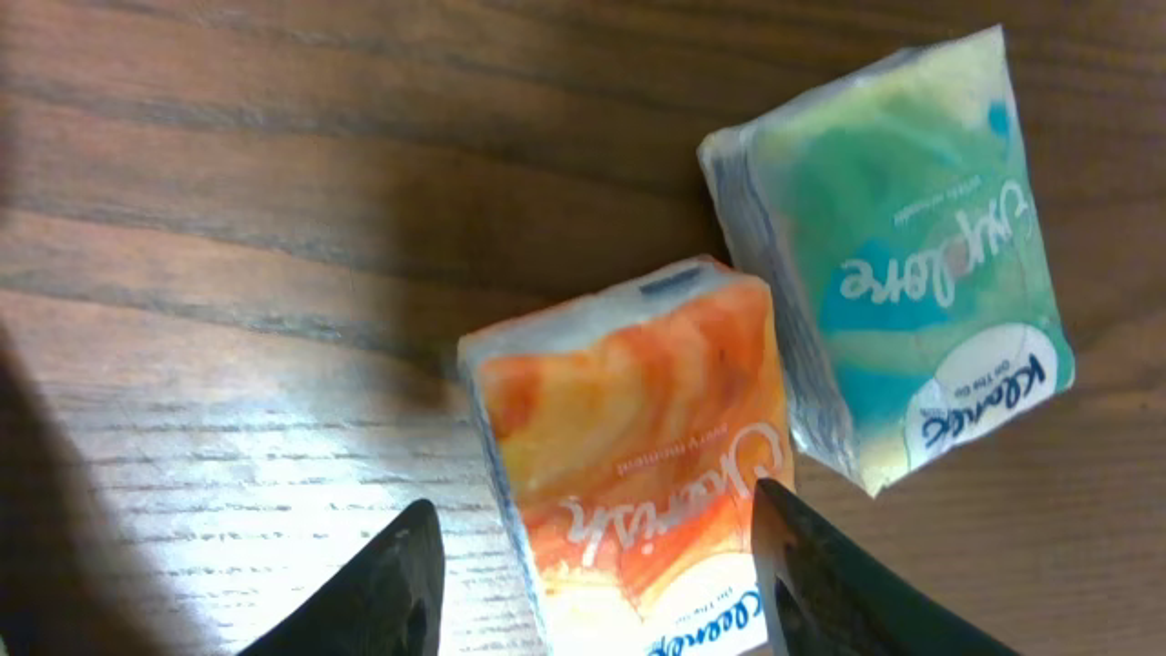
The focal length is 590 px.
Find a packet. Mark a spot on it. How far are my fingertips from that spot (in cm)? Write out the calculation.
Where the fingertips would meet: pixel (576, 542), depth ≈ 9.5 cm
Packet: pixel (868, 183), depth ≈ 9.9 cm
Ahead = object depth − fingertip depth = 9.9 − 9.5 = 0.4 cm
Right of the fingertips ≈ 4.9 cm
Down from the fingertips ≈ -5.9 cm
Distance = √(ahead² + right² + down²) = √(0.4² + 4.9² + (-5.9)²) = 7.7 cm
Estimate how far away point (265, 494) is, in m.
0.11
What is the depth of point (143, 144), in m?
0.10
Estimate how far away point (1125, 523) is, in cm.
16.8
